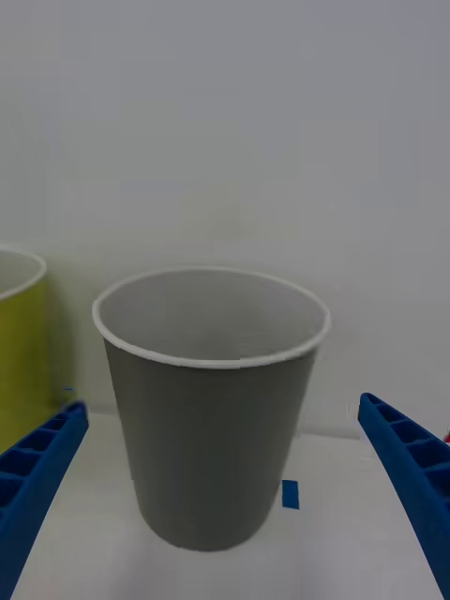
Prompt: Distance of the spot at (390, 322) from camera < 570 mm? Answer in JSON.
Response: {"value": true}

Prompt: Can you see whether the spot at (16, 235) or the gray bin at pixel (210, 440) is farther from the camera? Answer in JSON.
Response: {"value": "spot at (16, 235)"}

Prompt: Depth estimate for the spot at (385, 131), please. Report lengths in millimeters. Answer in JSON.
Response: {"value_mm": 349}

